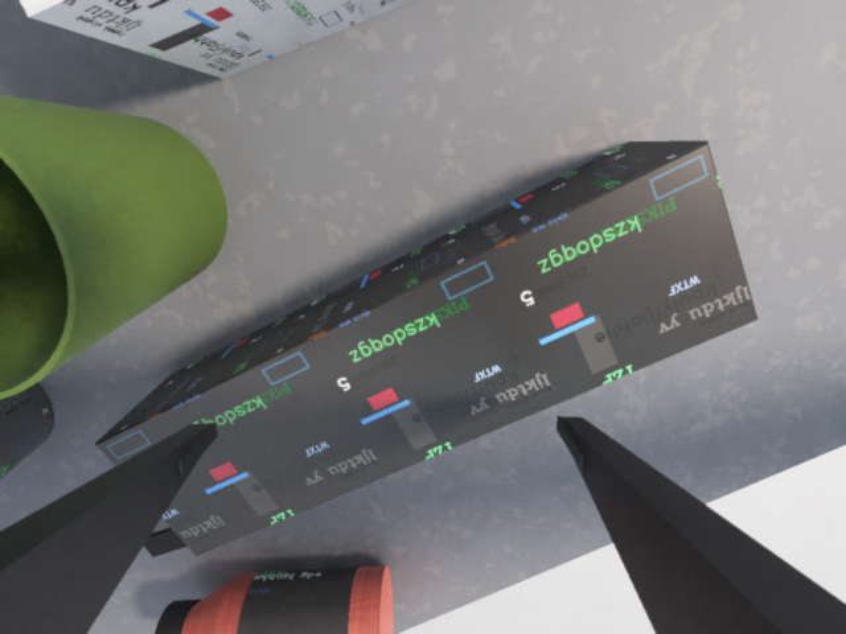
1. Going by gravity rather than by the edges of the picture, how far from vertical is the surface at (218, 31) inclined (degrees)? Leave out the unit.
0
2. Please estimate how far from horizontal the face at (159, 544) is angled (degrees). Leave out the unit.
0
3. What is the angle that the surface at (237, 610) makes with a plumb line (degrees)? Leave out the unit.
19
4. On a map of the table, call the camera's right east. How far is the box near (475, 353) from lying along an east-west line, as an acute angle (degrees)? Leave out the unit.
27
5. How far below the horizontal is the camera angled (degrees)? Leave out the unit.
69
